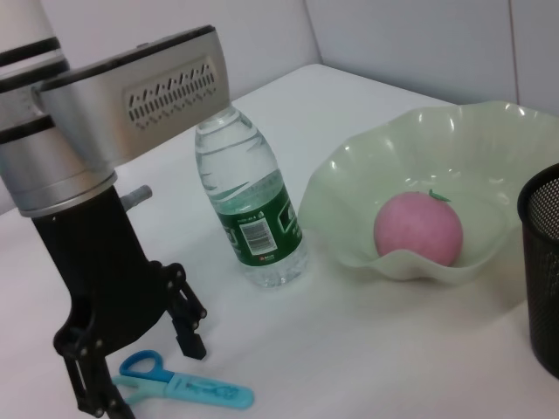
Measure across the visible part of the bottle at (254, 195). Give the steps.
Actual size ~ 5.7 cm
Edges: (217, 213), (283, 182)
Size in pixels = sqrt((283 - 217)**2 + (213 - 182)**2) = 73 px
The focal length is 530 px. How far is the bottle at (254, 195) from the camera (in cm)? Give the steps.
Depth = focal length * actual size / size in pixels = 530 * 5.7 / 73 = 41.4 cm
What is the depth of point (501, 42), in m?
0.518
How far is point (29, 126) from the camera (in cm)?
25.6
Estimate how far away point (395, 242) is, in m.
0.373
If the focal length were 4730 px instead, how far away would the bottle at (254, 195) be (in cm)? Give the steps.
Depth = focal length * actual size / size in pixels = 4730 * 5.7 / 73 = 369.3 cm
